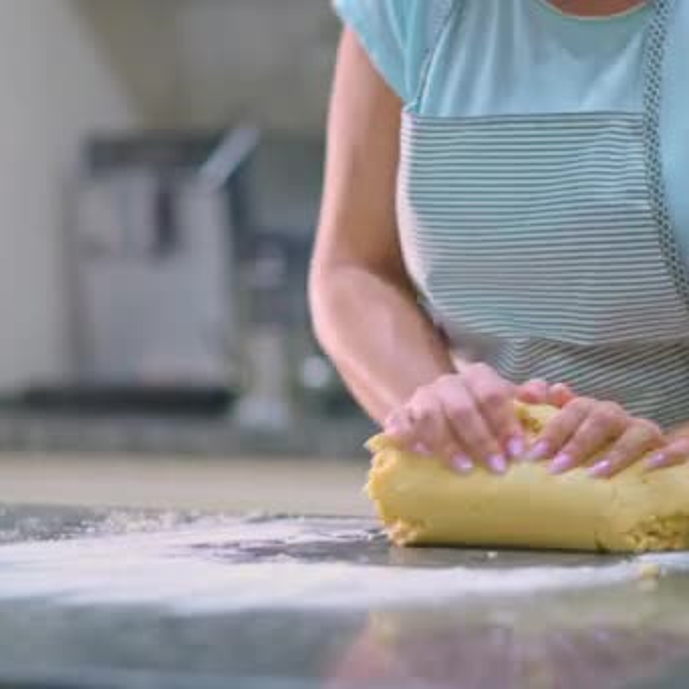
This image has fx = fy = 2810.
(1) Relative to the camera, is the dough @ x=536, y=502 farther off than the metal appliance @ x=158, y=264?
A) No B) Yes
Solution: A)
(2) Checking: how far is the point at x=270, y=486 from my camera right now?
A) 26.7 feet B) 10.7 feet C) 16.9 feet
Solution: B)
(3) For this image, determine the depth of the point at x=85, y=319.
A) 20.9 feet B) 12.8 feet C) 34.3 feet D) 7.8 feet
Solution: B)
